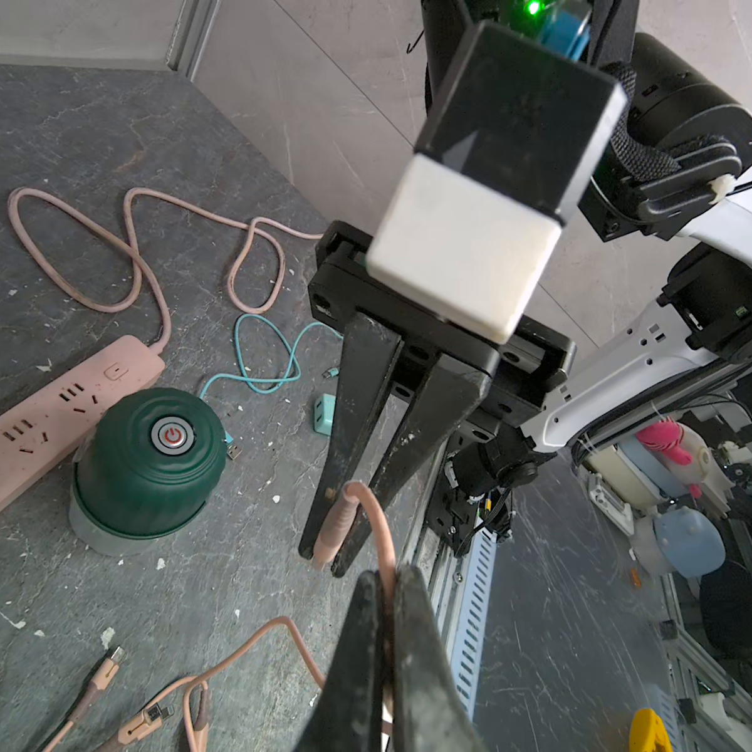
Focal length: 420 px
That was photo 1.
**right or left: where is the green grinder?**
Left.

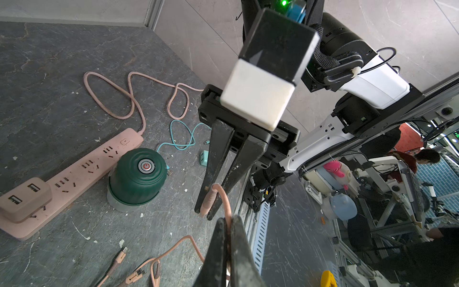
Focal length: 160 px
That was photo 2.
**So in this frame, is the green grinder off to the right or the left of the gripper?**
Left.

